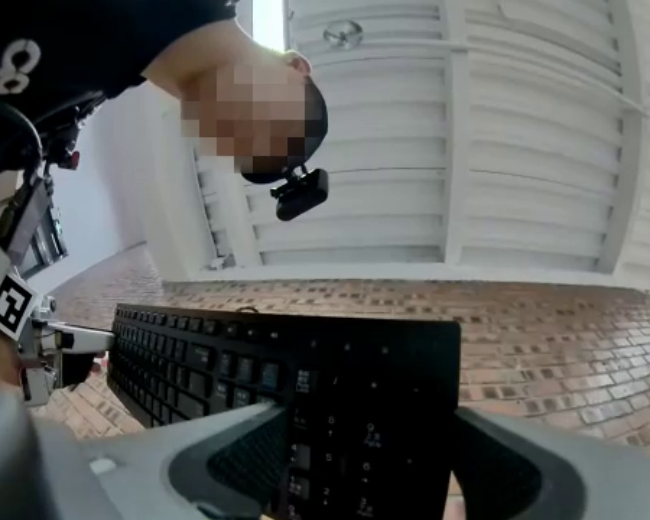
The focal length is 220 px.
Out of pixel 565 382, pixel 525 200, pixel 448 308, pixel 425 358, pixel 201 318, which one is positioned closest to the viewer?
pixel 425 358

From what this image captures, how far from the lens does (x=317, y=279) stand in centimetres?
132.9

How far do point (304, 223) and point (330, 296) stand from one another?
32.12 inches

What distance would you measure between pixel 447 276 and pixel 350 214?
82.3 centimetres

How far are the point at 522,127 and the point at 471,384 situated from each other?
66.62 inches

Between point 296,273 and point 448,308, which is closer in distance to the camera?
point 448,308

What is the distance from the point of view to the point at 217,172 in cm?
160.2

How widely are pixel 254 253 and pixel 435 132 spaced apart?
1.656m

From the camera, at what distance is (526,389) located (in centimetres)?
39.0

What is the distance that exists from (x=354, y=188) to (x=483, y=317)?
1.180 m

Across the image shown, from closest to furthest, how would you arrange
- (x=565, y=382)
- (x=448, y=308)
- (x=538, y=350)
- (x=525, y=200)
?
(x=565, y=382) → (x=538, y=350) → (x=448, y=308) → (x=525, y=200)

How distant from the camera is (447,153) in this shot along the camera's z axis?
124.6cm

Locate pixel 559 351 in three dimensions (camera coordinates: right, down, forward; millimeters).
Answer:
(833, 297, 460)

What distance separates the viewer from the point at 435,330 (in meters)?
0.089

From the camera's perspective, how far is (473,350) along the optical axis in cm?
58.9

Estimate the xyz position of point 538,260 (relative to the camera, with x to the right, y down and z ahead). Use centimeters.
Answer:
(167.7, -7.1, 126.1)

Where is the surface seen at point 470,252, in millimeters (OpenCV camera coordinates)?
(1078, -95, 1429)

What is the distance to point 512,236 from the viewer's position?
129.1 cm

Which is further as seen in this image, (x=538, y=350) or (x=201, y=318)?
(x=538, y=350)

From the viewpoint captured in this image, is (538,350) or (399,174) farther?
(399,174)

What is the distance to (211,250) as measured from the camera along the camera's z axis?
78.44 inches

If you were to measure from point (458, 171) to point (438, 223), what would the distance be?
41.1 cm

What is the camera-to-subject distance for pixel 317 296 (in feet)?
3.679
